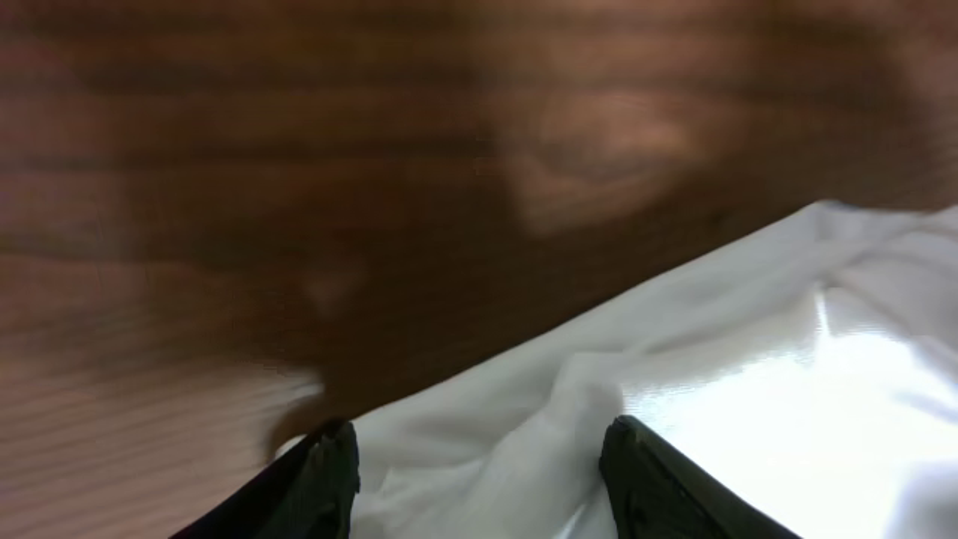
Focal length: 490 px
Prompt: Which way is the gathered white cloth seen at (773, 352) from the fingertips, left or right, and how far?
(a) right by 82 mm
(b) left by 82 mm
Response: (a) right by 82 mm

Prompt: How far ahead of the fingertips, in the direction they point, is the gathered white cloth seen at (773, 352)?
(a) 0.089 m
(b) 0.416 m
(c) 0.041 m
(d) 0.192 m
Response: (c) 0.041 m

